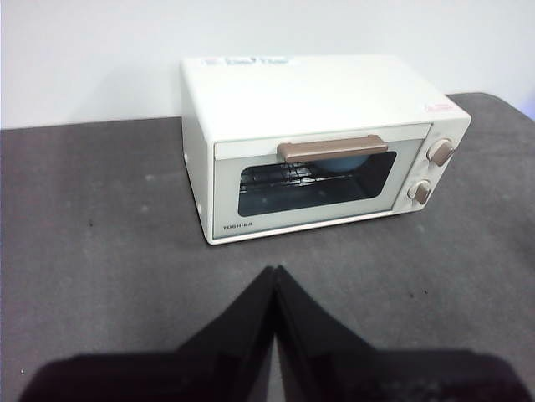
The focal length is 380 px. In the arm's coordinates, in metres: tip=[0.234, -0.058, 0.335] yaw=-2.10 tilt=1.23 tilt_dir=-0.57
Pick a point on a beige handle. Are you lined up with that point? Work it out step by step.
Beige handle: pixel (332, 149)
Where the gripper would land, going straight down: below the image
Error right in the image ≈ 0.083 m
Error up in the image ≈ 0.293 m
Image right, in the arm's axes = (cos(yaw), sin(yaw)) = (cos(-2.10), sin(-2.10)) = (-0.505, -0.863)
Image up, in the arm's axes = (-sin(yaw), cos(yaw)) = (0.863, -0.505)
Move = error right × image right + error up × image up = 0.083 × (-0.505, -0.863) + 0.293 × (0.863, -0.505) = (0.211, -0.220) m
Target = tip + move = (0.234, -0.058) + (0.211, -0.220) = (0.445, -0.278) m
Length of the move = √(0.211² + (-0.220)²) = 0.305 m
Lined up (within 0.02 m)? 0.305 ≥ 0.02, so no
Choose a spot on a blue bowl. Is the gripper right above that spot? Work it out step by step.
Blue bowl: pixel (343, 163)
Where the gripper would land, going straight down: below the image
Error right in the image ≈ 0.118 m
Error up in the image ≈ 0.353 m
Image right, in the arm's axes = (cos(yaw), sin(yaw)) = (cos(-2.10), sin(-2.10)) = (-0.505, -0.863)
Image up, in the arm's axes = (-sin(yaw), cos(yaw)) = (0.863, -0.505)
Move = error right × image right + error up × image up = 0.118 × (-0.505, -0.863) + 0.353 × (0.863, -0.505) = (0.245, -0.280) m
Target = tip + move = (0.234, -0.058) + (0.245, -0.280) = (0.479, -0.338) m
Length of the move = √(0.245² + (-0.280)²) = 0.372 m
Lined up (within 0.02 m)? 0.372 ≥ 0.02, so no
